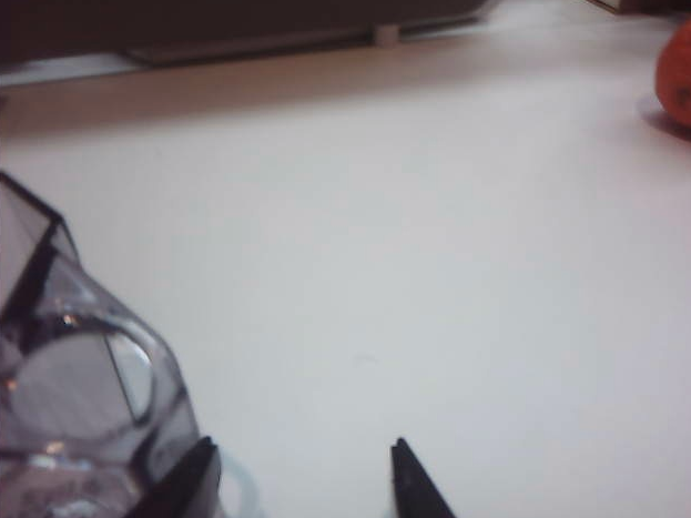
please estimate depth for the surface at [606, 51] about 44.3 centimeters
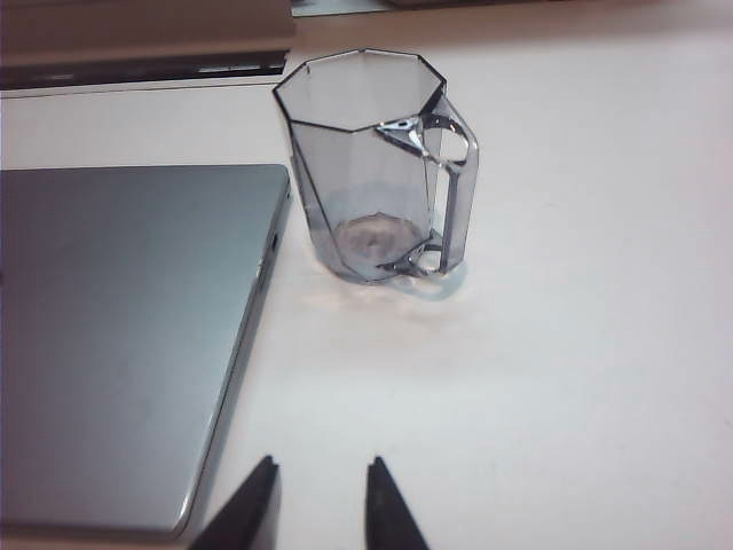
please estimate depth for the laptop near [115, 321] about 26.1 centimeters
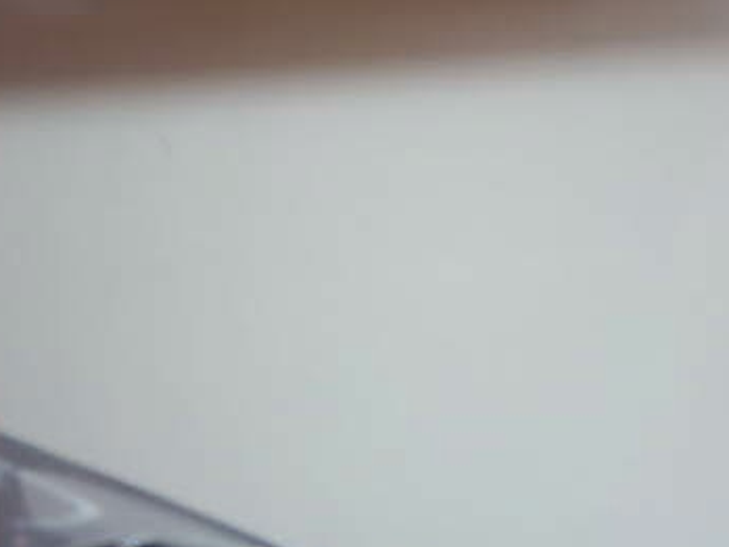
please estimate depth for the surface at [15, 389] about 24.1 centimeters
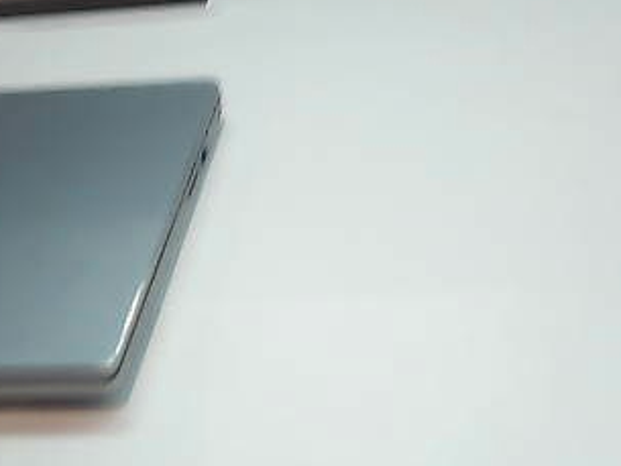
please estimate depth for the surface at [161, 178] about 39.8 centimeters
